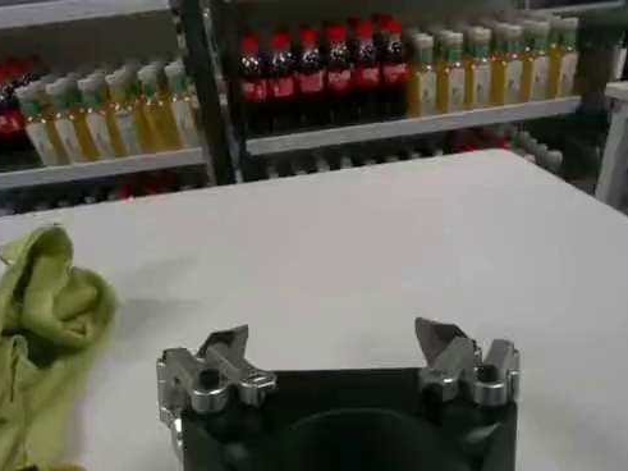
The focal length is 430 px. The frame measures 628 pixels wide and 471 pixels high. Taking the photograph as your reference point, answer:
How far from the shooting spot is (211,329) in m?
0.35

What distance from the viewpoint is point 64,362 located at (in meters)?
0.33

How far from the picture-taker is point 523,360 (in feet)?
0.92

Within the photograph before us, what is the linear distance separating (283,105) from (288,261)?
0.77m

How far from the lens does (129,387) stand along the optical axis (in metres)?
0.30

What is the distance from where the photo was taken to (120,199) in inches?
46.35

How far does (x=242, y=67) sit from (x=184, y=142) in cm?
24.1

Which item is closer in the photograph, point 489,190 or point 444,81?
point 489,190

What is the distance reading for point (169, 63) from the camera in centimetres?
113.1

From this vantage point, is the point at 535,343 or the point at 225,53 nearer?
the point at 535,343

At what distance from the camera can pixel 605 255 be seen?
0.38 m

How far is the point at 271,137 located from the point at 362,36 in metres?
0.34

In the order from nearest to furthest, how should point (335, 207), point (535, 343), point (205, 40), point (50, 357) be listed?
point (535, 343), point (50, 357), point (335, 207), point (205, 40)

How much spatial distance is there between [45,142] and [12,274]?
95.6 centimetres

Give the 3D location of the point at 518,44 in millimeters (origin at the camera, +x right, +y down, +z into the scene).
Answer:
(517, -483, 1059)

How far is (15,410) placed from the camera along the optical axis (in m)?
0.28

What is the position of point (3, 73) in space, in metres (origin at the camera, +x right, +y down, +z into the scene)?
(-0.780, -0.405, 1.080)

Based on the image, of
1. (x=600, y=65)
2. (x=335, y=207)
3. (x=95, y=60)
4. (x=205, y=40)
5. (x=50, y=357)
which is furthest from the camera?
(x=95, y=60)

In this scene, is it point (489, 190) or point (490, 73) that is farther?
point (490, 73)

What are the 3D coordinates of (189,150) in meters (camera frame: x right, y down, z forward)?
(-0.318, -0.217, 1.097)

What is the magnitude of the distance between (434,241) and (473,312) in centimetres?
11.9

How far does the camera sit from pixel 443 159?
64.2cm

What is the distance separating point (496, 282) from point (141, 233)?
40.8cm
